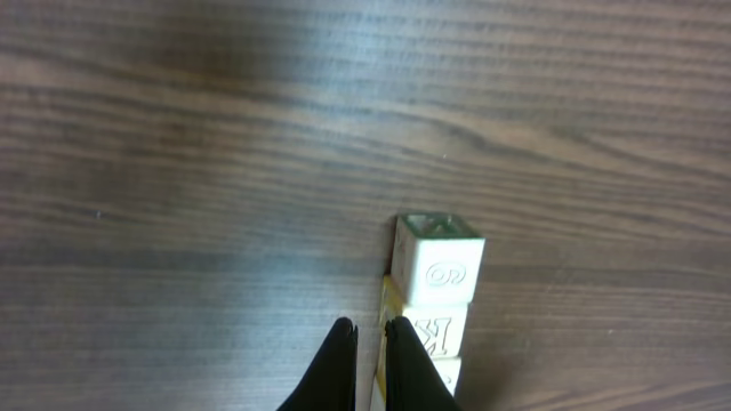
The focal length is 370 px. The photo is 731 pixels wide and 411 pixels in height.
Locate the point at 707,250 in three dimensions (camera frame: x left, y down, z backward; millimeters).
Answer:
(-213, 28, -230)

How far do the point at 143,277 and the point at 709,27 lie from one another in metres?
0.285

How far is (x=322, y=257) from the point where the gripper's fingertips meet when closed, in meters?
0.078

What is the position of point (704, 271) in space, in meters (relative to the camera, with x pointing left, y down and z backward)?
(-0.216, 0.042, -0.235)

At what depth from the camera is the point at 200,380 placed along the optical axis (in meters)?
0.176

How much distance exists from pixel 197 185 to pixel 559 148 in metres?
0.166

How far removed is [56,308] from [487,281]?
0.644 ft

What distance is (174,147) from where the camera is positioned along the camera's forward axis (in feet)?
0.462

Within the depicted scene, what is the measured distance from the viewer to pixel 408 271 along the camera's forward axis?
6.16 inches

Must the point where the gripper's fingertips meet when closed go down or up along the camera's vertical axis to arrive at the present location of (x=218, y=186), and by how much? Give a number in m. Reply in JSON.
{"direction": "up", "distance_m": 0.042}

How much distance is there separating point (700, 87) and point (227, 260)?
9.76 inches

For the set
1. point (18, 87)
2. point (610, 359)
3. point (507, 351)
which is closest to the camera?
point (18, 87)

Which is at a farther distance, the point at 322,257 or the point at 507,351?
the point at 507,351

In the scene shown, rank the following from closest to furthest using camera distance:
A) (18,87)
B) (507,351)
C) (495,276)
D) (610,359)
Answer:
(18,87) < (495,276) < (507,351) < (610,359)

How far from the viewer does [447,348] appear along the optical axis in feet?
0.541

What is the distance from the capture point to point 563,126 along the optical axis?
17.7cm

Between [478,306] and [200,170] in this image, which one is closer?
[200,170]

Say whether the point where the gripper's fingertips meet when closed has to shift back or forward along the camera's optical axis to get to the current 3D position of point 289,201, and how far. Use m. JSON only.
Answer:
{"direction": "forward", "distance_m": 0.063}

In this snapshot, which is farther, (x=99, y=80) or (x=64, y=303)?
(x=64, y=303)

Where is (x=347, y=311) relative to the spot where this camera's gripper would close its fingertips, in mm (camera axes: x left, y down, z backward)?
(9, 18, -88)

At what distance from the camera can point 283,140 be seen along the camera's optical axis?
0.490ft

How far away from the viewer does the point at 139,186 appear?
0.468ft

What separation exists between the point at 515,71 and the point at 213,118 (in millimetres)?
128

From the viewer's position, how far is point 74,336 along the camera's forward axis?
0.156m

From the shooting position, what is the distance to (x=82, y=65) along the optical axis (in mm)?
126

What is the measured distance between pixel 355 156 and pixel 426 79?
0.144 feet

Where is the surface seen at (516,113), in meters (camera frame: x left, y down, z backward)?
(-0.068, -0.042, -0.169)
